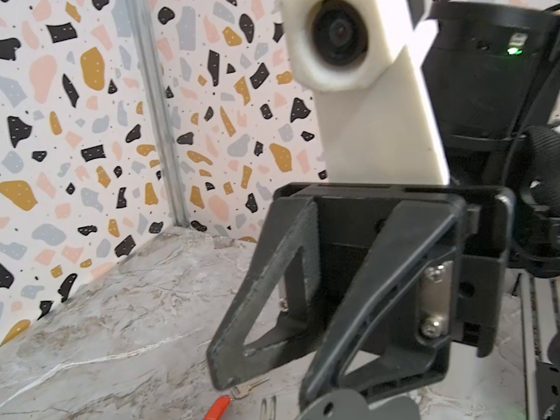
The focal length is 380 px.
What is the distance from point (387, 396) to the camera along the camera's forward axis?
13.0 cm

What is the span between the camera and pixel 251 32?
0.740 metres

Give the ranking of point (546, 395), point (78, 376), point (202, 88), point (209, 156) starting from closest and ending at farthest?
point (546, 395)
point (78, 376)
point (202, 88)
point (209, 156)

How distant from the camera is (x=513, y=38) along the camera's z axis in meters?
0.187

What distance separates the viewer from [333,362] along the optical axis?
10.3cm

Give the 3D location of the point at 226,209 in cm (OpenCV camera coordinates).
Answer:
(-12.9, 0.7, 90.4)

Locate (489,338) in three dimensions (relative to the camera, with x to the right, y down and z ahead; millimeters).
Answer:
(82, 48, 146)

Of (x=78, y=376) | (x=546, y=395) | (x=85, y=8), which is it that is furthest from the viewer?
(x=85, y=8)

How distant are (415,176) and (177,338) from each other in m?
0.491

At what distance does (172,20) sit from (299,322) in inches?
30.23

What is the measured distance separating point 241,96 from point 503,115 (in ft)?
2.105

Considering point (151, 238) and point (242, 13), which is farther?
point (151, 238)

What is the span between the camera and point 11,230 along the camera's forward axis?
0.604 metres

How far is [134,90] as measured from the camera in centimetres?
81.2

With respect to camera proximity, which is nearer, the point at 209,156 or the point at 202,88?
the point at 202,88

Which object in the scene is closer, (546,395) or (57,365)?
(546,395)

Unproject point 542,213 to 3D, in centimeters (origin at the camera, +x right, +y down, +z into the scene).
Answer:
(14.3, 0.4, 21.7)

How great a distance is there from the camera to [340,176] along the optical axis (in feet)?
0.594

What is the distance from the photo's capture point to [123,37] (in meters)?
0.783

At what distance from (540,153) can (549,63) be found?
0.141 feet

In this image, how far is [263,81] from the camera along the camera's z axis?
76.0 cm

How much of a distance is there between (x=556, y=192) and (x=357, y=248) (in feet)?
0.438

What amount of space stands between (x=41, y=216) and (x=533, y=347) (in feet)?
2.603
